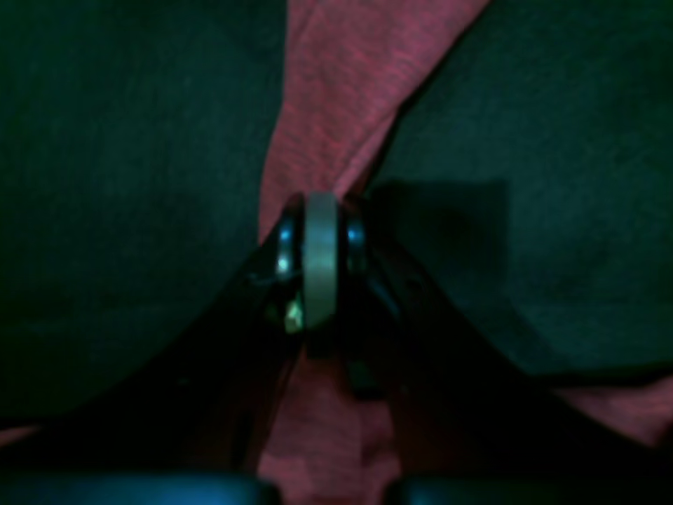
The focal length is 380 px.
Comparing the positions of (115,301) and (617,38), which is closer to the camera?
(617,38)

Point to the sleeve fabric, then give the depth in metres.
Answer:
(343,92), 0.107 metres

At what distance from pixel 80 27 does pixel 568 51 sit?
0.148 metres

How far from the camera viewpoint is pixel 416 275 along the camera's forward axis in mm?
81

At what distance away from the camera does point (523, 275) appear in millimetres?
115

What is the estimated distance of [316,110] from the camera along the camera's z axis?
0.111 m

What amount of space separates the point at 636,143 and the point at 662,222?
2.3cm

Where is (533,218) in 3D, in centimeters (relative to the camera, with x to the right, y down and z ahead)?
(5.7, -1.0, 11.2)

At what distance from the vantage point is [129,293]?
5.54 inches

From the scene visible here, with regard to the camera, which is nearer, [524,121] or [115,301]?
[524,121]

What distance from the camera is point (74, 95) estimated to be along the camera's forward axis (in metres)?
0.128

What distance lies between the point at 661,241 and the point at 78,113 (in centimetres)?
18.5

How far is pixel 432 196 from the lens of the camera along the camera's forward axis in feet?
0.380

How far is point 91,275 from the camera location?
142 millimetres

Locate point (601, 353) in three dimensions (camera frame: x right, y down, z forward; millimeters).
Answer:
(79, 30, 115)

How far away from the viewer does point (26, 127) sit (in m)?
0.134

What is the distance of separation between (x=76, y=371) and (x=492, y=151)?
173 mm
